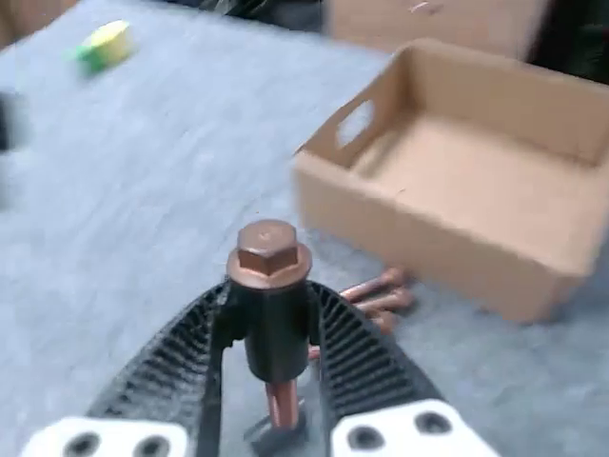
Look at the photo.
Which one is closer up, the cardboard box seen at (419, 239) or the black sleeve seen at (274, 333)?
black sleeve

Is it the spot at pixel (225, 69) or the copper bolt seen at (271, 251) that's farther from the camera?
spot at pixel (225, 69)

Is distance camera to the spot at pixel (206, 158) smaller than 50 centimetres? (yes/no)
Yes.

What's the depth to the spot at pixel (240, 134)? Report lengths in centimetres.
41.3

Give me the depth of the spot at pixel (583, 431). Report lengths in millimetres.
228

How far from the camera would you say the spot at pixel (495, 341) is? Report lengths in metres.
0.265

